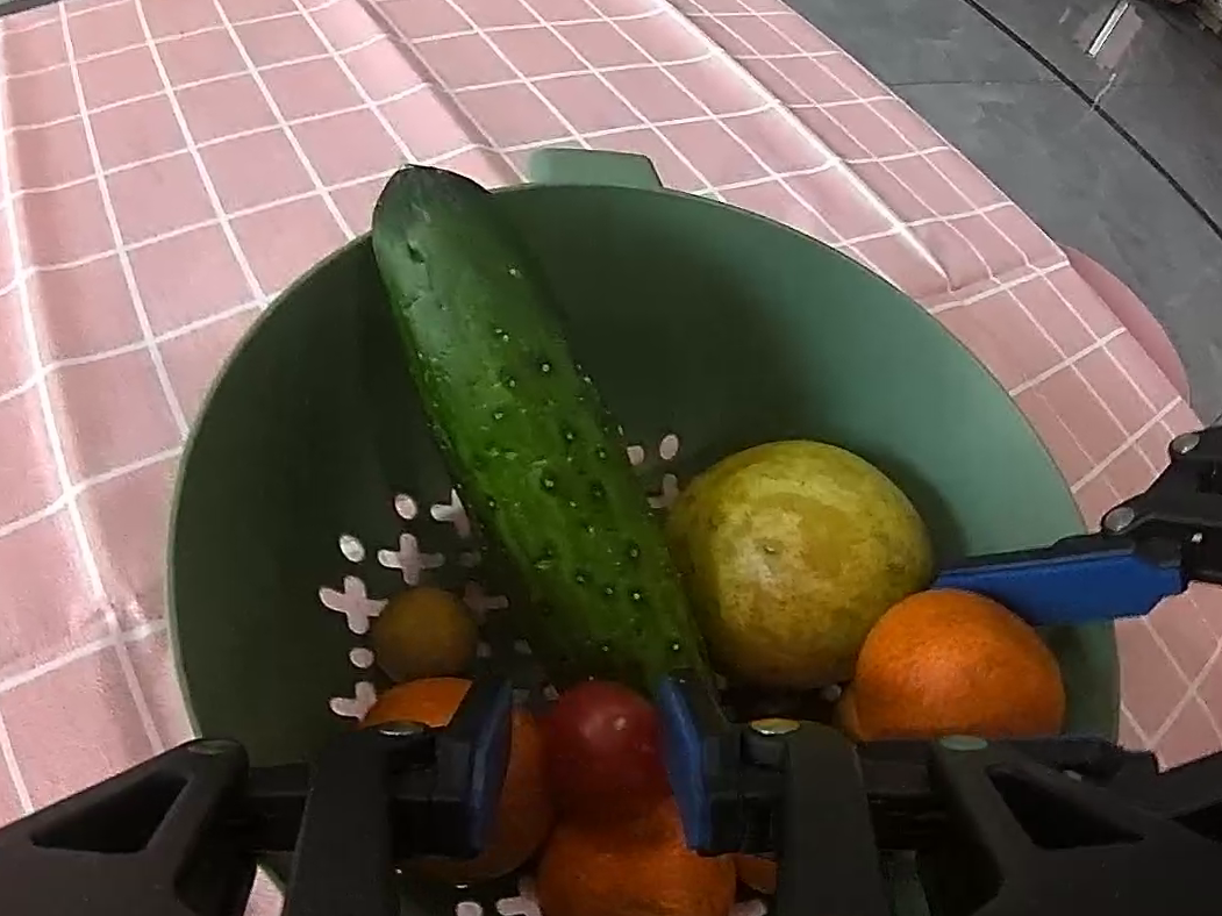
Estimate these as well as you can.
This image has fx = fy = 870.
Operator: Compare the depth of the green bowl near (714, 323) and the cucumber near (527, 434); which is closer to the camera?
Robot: The cucumber
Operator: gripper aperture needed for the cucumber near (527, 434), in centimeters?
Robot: 3.3 cm
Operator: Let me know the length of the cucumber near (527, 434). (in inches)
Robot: 4.7 in
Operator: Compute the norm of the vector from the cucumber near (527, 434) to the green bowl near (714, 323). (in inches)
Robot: 3.3 in
